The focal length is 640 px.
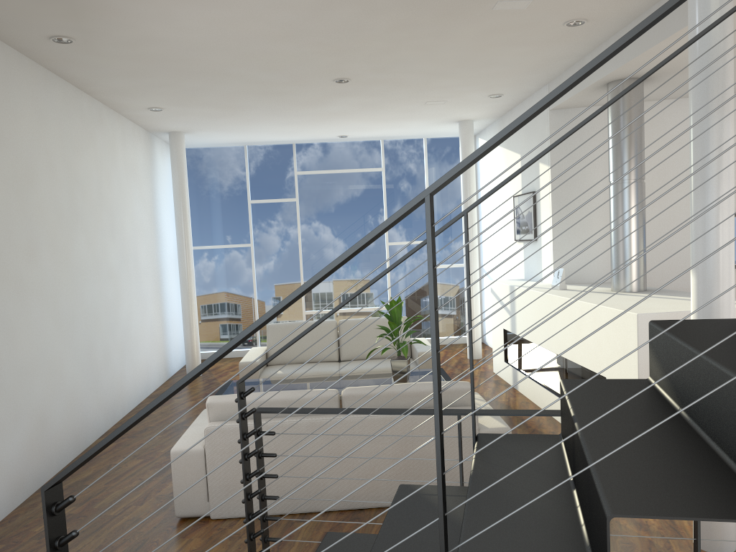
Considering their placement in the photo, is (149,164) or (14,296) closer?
(14,296)

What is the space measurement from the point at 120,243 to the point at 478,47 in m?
3.11

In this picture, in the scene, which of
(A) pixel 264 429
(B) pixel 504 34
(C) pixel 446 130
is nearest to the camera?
(A) pixel 264 429

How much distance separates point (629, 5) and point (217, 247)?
16.8 feet

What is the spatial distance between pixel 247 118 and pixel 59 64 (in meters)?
2.06

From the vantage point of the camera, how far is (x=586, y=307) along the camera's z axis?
12.0ft

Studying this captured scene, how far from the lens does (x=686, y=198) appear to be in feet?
15.7

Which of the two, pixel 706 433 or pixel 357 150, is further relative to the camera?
pixel 357 150

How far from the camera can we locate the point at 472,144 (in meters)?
6.35

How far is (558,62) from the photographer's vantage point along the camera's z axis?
4.33 m

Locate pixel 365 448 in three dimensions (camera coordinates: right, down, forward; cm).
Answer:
(-1, 73, 298)

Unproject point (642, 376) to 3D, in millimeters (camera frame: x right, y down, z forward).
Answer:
(1337, 406, 3098)

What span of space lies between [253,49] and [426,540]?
3.05 meters

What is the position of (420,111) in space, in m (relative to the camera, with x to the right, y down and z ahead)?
(0.47, -1.64, 5.75)

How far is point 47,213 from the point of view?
378 centimetres

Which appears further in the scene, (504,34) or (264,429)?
(504,34)

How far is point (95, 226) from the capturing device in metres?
4.55

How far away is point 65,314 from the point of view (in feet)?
13.0

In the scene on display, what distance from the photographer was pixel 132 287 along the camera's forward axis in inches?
210

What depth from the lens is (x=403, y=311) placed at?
7497mm

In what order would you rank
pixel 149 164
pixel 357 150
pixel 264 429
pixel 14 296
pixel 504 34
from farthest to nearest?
pixel 357 150
pixel 149 164
pixel 504 34
pixel 14 296
pixel 264 429

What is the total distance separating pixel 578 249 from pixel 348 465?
114 inches

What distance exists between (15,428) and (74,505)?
50 centimetres
